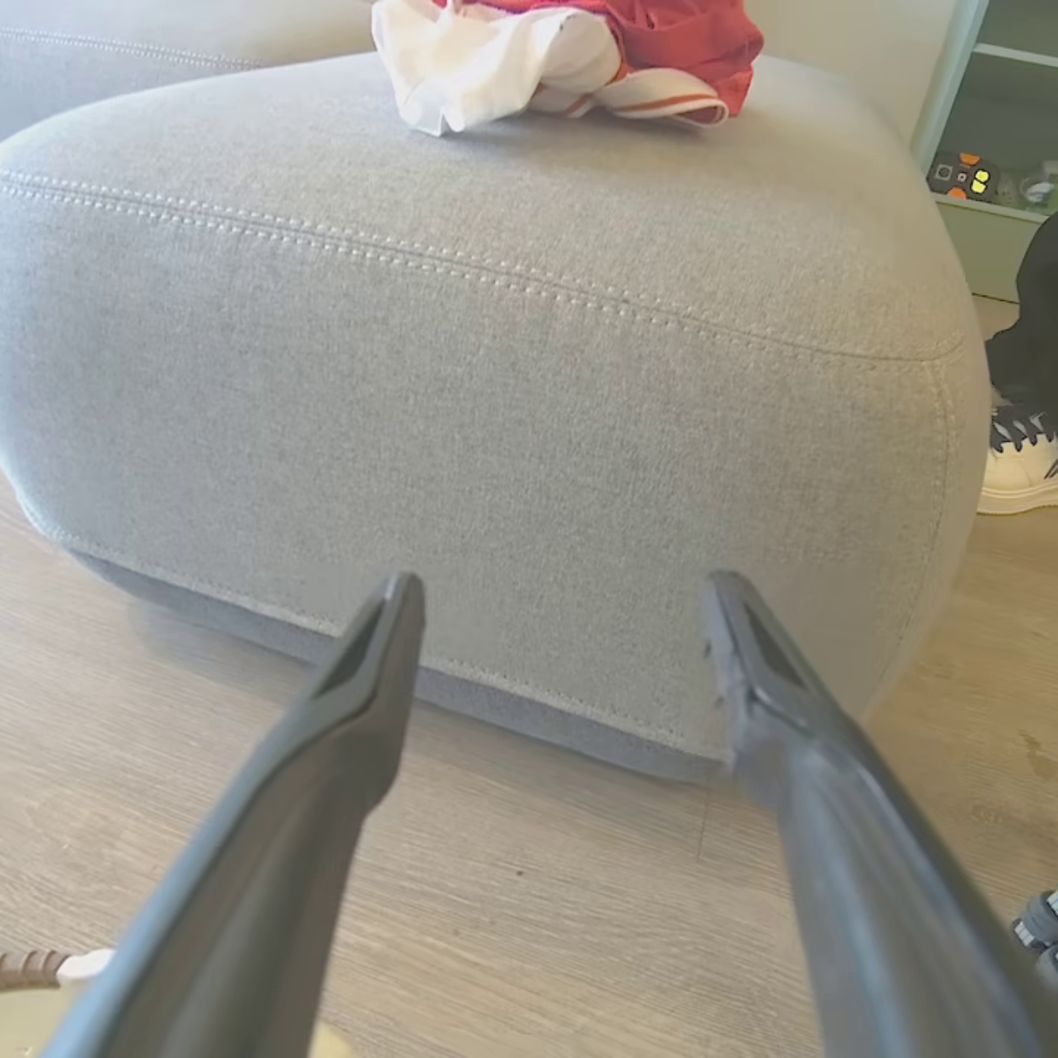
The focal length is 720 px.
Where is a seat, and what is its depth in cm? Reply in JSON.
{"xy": [473, 368], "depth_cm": 30.5}
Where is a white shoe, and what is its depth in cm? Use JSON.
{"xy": [1038, 470], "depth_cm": 83.9}
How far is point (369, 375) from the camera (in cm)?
31.8
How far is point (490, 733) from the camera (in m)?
0.508
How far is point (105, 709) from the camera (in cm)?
48.4
